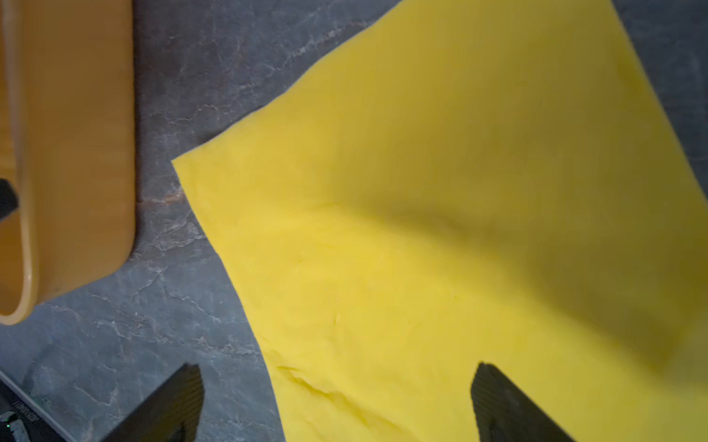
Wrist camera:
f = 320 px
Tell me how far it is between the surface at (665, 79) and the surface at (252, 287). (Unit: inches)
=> 7.5 in
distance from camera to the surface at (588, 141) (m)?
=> 0.113 m
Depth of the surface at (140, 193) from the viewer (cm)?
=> 21.0 cm
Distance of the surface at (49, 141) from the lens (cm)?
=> 15.0 cm
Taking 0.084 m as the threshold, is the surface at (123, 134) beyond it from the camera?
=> Yes
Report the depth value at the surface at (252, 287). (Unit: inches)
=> 7.1 in
